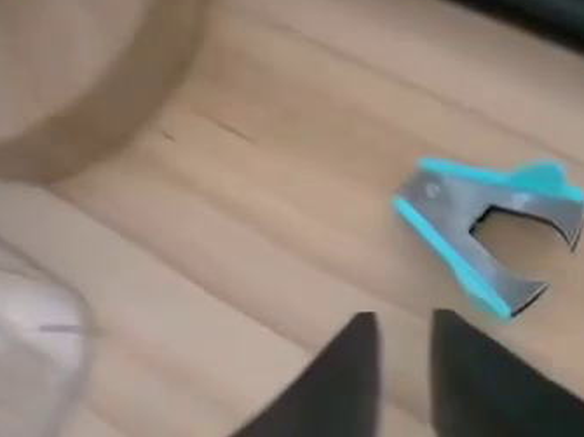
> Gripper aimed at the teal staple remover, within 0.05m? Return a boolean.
true
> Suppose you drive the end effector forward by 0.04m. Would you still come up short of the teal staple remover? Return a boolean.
true
